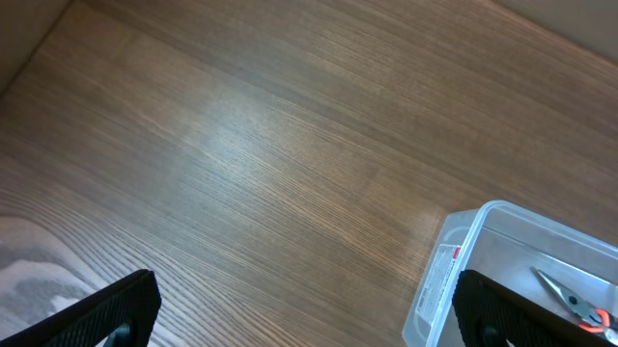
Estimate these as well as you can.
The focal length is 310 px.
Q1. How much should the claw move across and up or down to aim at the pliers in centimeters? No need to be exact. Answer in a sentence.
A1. Translate 33 centimetres to the right and 24 centimetres down.

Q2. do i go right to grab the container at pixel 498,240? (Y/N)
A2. Y

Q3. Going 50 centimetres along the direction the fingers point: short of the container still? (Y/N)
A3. N

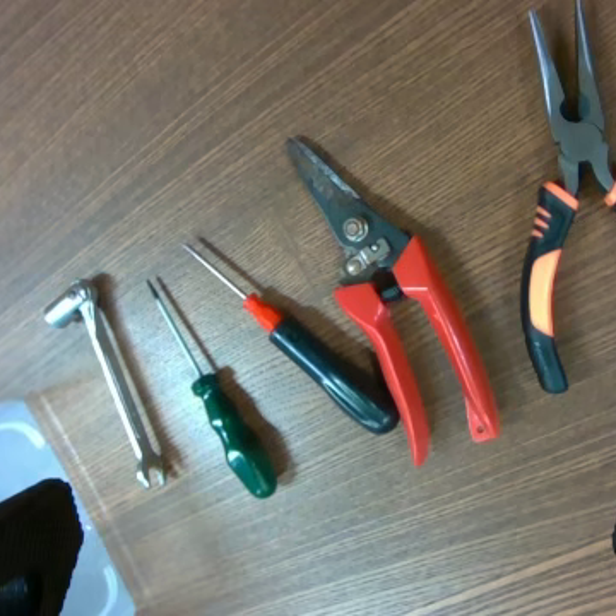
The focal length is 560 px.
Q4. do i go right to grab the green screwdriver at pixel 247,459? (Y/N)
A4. N

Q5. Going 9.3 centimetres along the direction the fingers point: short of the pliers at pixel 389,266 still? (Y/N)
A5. Y

